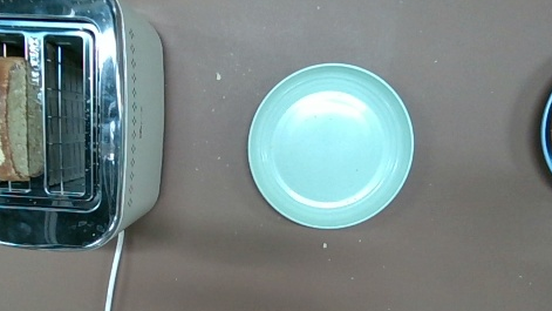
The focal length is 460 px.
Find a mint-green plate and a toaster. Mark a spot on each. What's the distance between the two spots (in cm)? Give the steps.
Mint-green plate: at (332, 135), depth ≈ 56.2 cm
Toaster: at (89, 51), depth ≈ 38.7 cm
Offset across the image ≈ 24.7 cm
Depth offset = 56.2 - 38.7 = 17.5 cm
Distance = √(offset across the image² + depth offset²) = √(24.7² + 17.5²) = 30.3 cm
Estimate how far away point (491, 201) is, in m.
0.574
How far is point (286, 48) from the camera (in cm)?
55.2
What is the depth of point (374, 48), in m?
0.547
